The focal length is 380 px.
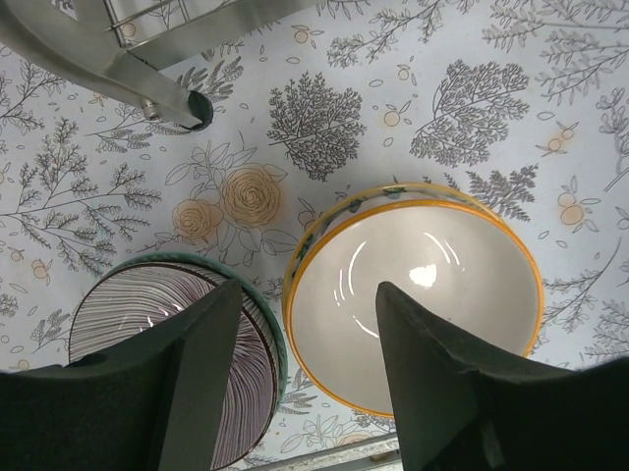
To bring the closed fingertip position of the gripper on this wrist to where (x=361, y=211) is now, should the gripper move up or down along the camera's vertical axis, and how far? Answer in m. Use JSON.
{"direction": "up", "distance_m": 0.031}

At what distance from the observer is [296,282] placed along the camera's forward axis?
0.16 meters

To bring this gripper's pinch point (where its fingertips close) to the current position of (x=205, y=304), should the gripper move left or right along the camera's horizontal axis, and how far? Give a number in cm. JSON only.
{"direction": "left", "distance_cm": 2.9}

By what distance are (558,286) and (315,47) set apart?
0.21m

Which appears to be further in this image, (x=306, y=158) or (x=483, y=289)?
(x=306, y=158)

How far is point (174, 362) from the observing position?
0.08m

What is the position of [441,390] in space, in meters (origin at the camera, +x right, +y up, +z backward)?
(0.025, -0.030, -0.077)

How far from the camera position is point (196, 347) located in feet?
0.31

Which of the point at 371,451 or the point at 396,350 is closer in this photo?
the point at 396,350

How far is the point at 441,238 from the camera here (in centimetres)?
18.1

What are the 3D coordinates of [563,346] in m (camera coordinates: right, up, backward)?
(0.156, -0.067, -0.238)

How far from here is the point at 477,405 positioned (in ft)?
0.20

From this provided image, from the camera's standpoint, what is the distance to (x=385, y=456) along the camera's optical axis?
26.2 centimetres

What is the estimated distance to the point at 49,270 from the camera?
263 millimetres

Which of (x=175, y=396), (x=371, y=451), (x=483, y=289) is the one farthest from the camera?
(x=371, y=451)

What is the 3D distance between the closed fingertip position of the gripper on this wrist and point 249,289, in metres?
0.05

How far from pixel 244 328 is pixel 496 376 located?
13.8 centimetres

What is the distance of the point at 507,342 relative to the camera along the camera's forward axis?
0.18 meters

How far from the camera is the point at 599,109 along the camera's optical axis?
215 mm

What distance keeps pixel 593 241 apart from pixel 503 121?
0.09 meters

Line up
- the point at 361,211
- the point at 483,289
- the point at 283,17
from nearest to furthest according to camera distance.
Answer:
the point at 361,211, the point at 483,289, the point at 283,17

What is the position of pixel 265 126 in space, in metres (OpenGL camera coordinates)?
(-0.031, 0.071, -0.234)

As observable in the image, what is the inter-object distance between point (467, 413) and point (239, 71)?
22.5 cm

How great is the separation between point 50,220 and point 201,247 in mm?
108

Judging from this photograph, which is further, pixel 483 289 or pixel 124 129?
pixel 124 129

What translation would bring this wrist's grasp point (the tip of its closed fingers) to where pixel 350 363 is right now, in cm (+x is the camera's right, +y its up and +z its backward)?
(2.1, -4.4, -4.5)
